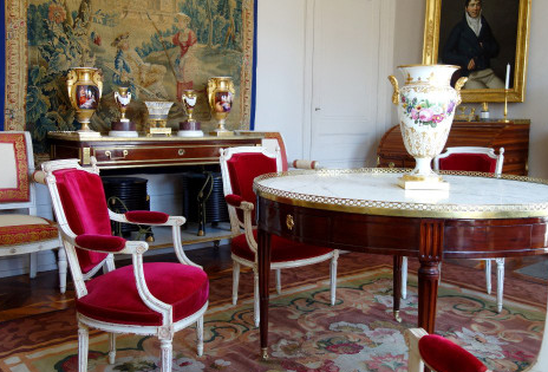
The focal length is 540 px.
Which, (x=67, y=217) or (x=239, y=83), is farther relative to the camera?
(x=239, y=83)

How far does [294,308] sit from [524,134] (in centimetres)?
272

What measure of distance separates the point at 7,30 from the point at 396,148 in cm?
326

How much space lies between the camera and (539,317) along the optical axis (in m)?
3.01

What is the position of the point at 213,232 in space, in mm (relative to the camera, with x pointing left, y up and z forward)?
(482, -366, 4317)

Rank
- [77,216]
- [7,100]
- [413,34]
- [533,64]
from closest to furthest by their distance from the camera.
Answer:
[77,216] < [7,100] < [533,64] < [413,34]

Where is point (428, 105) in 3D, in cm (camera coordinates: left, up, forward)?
(-56, 29, 194)

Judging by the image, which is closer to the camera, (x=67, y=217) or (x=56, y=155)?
(x=67, y=217)

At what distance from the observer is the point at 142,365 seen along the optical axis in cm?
241

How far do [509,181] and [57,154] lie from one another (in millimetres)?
2893

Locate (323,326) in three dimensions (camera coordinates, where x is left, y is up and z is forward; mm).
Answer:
(-261, -746, 2865)

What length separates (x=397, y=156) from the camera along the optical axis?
4917mm

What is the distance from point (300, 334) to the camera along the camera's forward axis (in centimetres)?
275

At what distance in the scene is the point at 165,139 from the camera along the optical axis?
3.77 m

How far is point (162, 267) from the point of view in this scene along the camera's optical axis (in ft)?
7.51

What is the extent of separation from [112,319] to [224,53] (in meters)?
3.07

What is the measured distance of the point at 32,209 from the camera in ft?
11.9

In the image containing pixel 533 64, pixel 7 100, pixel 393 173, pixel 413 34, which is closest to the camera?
pixel 393 173

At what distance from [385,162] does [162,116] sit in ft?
7.13

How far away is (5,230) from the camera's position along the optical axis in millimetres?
3171

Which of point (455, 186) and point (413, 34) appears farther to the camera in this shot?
point (413, 34)

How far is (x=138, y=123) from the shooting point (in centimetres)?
421

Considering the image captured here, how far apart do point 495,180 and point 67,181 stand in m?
1.87
